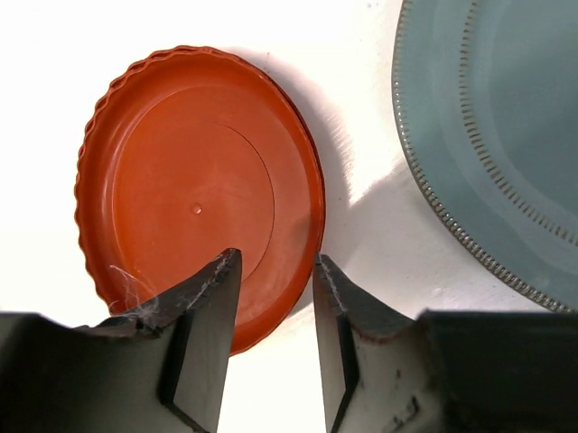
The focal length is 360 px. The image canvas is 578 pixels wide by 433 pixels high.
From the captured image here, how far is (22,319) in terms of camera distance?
3.5cm

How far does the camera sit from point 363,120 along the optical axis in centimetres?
17.9

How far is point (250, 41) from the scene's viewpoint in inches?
7.74

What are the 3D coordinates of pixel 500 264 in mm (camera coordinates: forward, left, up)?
(146, -88, -19)

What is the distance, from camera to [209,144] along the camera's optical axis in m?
0.21

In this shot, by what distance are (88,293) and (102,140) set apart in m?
0.12

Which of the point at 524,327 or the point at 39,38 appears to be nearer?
the point at 524,327

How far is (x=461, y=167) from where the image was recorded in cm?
15.2

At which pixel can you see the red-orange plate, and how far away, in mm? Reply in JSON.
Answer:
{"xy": [189, 189], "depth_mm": 223}

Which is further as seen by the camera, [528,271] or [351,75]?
[351,75]

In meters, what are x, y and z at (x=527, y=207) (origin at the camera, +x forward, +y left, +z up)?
(0.149, -0.101, 0.005)

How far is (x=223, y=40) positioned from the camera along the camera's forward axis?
0.20 m

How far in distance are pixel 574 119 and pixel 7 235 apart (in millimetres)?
399

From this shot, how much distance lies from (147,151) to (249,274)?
0.345ft

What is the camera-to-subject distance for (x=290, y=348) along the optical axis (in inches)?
8.33

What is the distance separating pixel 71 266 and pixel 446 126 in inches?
11.07

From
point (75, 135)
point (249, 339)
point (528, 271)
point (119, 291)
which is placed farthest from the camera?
point (75, 135)

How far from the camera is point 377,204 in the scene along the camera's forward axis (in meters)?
0.18
